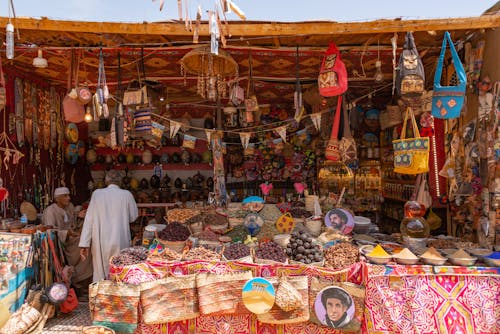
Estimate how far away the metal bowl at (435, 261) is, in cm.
314.1
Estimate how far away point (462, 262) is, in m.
3.123
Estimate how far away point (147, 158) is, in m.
8.031
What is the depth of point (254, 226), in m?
4.117
